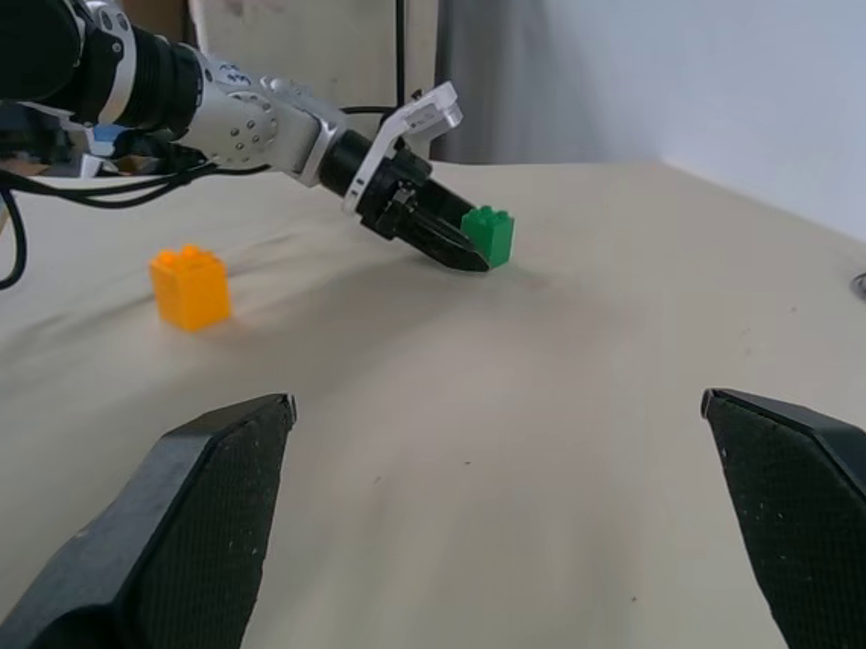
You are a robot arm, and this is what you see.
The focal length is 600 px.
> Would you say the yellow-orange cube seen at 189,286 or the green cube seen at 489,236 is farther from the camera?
green cube
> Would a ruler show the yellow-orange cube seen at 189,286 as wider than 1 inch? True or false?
true
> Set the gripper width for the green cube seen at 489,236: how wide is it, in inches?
1.5
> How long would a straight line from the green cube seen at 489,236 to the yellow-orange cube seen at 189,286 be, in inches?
8.6
